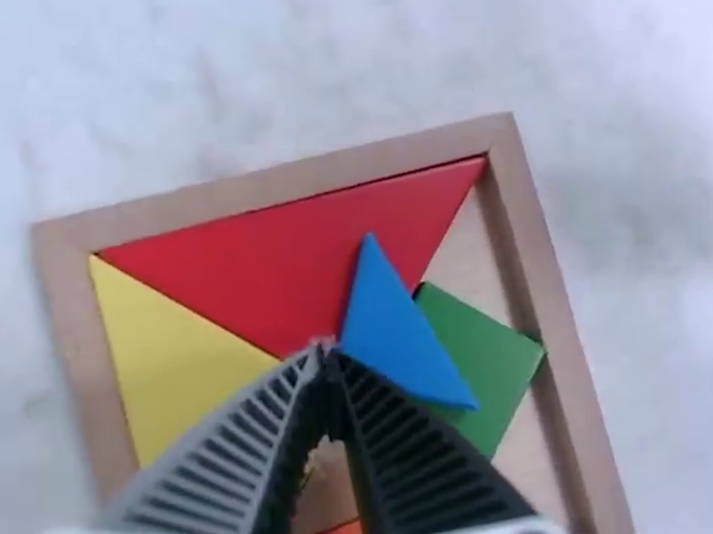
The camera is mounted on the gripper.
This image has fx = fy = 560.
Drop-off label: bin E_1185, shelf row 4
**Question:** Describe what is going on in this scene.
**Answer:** A wooden tray holding colorful flat puzzle pieces sits on a pale, mottled surface. Red, yellow and green pieces lie in the tray, and a blue piece rests on top of some of them. Two dark, ridged gripper fingers reach in from the bottom, close to the blue piece.

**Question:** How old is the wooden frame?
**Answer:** Can't tell from the photo.

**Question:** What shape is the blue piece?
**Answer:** The blue piece is a triangle.

**Question:** Distance of the yellow triangle at x=163, y=354 from the lens? A rough figure will do.
**Answer:** 5 inches

**Question:** What distance is the green square at x=489, y=364 from the camera at? A rough figure will do.
**Answer:** 5 inches

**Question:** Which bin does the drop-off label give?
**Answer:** Bin E_1185

**Question:** What is the depth value of the square wooden tray at x=270, y=183? A rough figure will do.
**Answer:** 5 inches

